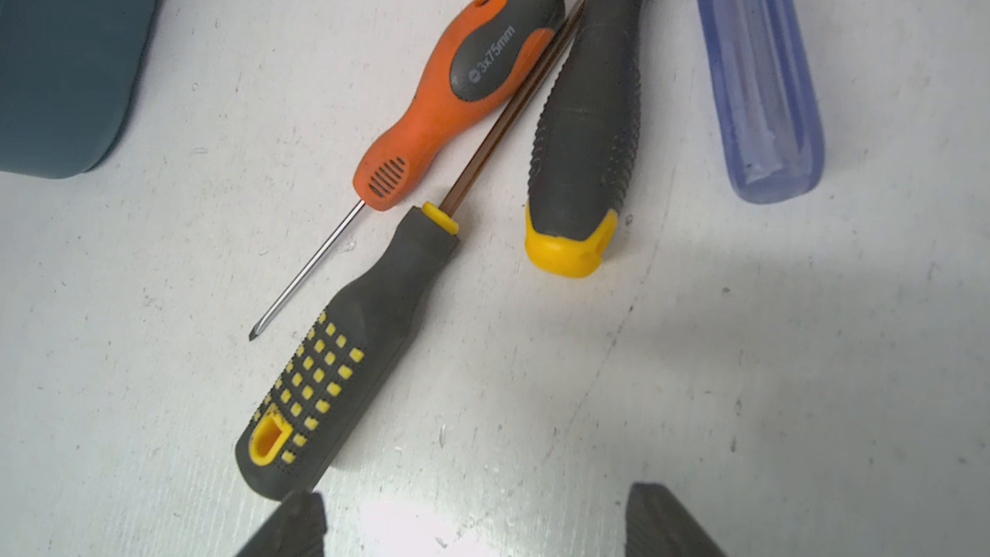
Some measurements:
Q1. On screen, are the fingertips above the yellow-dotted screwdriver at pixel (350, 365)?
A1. No.

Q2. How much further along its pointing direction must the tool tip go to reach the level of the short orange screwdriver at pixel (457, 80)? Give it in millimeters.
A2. The axial distance from the jaws to the short orange screwdriver at pixel (457, 80) is 84 millimeters.

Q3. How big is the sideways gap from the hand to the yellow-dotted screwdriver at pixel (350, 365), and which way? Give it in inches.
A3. The horizontal offset in the image from the tool tip to the yellow-dotted screwdriver at pixel (350, 365) is 1.2 inches to the left.

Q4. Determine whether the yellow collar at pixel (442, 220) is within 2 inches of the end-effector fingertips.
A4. no

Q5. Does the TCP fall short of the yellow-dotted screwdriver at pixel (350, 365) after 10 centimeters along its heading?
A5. no

